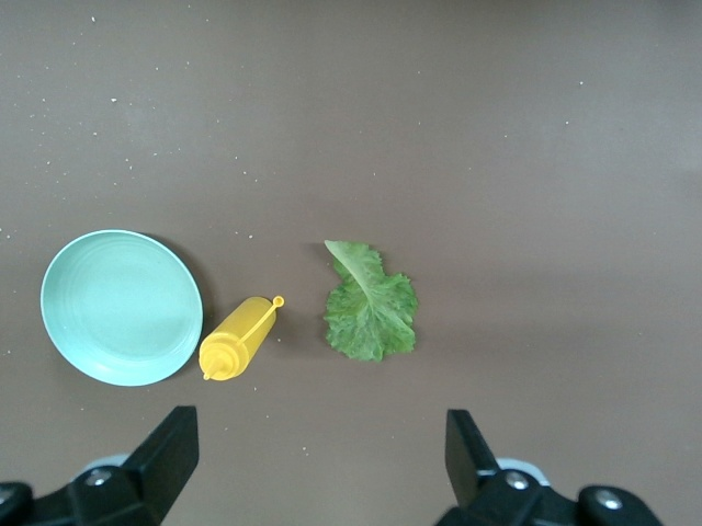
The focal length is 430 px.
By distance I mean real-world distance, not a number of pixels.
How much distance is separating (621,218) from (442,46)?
0.298m

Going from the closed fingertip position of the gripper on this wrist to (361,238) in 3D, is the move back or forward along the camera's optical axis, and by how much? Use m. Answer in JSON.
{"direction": "forward", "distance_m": 0.357}

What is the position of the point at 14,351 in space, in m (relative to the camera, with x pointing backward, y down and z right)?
(-0.551, 0.113, -0.445)

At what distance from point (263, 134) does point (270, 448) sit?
1.349 feet

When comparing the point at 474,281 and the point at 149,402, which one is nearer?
the point at 474,281

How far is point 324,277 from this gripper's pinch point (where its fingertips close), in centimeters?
37.0

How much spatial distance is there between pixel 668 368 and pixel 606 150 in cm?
29.7

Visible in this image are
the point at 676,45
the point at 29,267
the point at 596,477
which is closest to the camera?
the point at 676,45

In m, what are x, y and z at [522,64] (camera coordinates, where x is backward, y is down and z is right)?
(-0.482, -0.230, 0.193)

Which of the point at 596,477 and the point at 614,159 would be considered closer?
the point at 614,159

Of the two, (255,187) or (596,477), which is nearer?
(255,187)

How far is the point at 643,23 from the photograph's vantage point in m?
0.474

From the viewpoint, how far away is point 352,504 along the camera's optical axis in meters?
0.589

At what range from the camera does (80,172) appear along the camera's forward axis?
50.8cm

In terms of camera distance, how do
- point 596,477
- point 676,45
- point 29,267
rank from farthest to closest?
point 596,477 → point 29,267 → point 676,45

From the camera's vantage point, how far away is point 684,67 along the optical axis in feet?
1.581

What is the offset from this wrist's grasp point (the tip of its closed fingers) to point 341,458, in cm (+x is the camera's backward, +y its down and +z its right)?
(-41.2, 20.4, -0.6)

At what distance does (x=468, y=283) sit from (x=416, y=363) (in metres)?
0.124

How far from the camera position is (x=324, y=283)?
1.744ft

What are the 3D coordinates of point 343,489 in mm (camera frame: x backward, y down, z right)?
(-585, 311, -14)

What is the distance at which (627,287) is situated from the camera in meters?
0.529

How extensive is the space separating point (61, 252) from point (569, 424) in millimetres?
679

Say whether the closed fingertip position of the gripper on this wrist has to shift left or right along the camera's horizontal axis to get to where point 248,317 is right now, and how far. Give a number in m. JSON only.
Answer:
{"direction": "left", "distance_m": 0.101}

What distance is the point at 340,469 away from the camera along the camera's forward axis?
0.579 meters

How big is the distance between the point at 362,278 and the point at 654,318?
1.239 feet

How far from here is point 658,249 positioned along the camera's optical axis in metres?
0.520

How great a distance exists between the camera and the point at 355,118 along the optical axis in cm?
49.5
